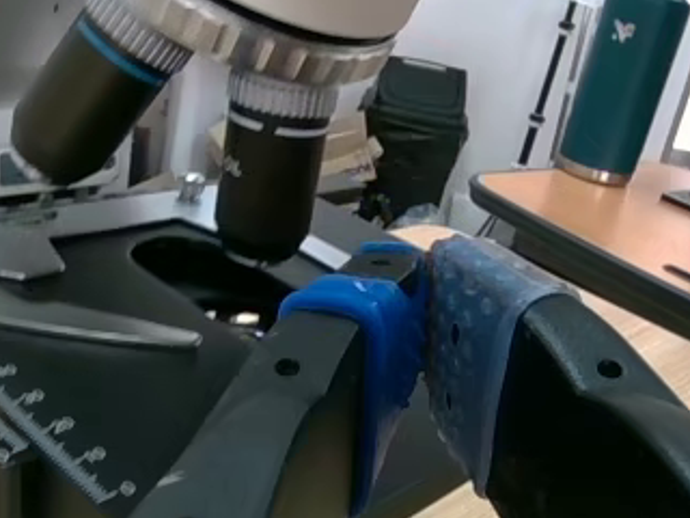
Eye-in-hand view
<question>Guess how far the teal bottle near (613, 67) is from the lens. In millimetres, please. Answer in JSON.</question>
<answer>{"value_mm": 1023}</answer>
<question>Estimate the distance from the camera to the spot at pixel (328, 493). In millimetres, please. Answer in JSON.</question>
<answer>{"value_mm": 98}</answer>
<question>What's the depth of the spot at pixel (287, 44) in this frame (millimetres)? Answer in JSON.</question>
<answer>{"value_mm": 158}</answer>
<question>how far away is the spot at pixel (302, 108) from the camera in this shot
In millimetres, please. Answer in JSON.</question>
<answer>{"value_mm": 173}</answer>
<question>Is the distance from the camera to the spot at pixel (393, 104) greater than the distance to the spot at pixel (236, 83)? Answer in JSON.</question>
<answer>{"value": true}</answer>
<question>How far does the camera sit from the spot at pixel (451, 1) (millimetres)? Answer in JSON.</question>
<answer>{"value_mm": 2296}</answer>
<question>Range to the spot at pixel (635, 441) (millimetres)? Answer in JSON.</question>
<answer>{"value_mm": 81}</answer>
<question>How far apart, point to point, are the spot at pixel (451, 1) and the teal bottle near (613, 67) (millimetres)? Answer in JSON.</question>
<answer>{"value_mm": 1356}</answer>
